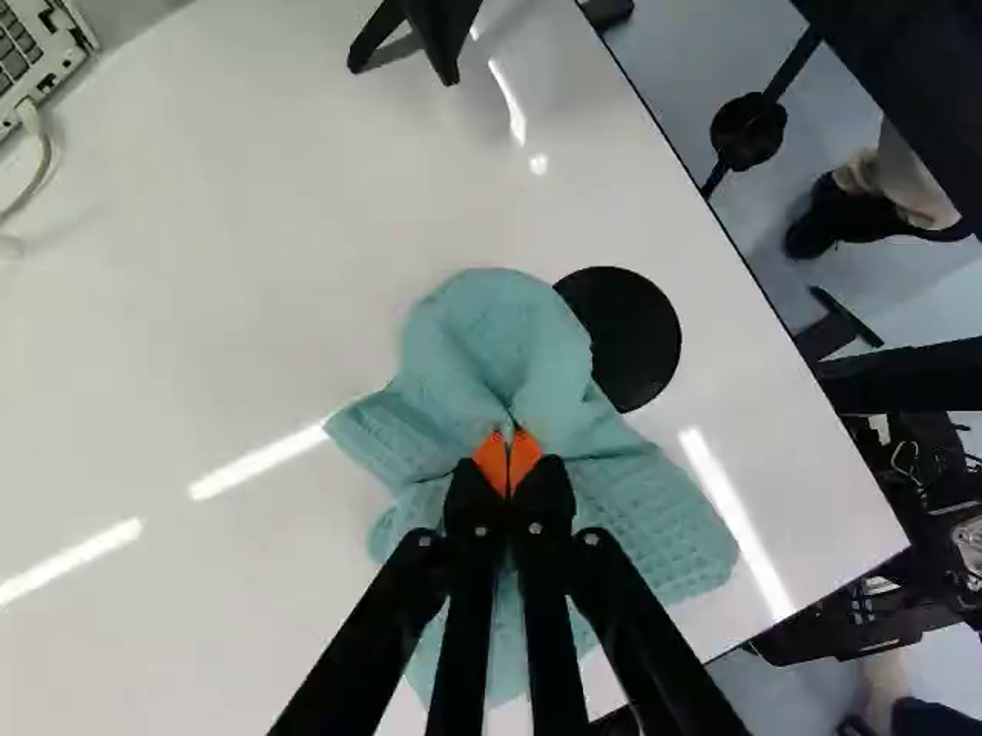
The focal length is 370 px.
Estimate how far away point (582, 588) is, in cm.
12.1
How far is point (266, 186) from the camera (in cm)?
24.0
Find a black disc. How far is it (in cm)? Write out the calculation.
Pixel: (626, 342)
Endpoints: (600, 267), (656, 396)
Size in the image = sqrt((656 - 600)^2 + (396 - 267)^2) = 141 px
Real size ≈ 8.5 cm
Distance = focal length * real size / size in the image = 370 * 8.5 / 141 = 22.3 cm
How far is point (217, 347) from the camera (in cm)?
23.2
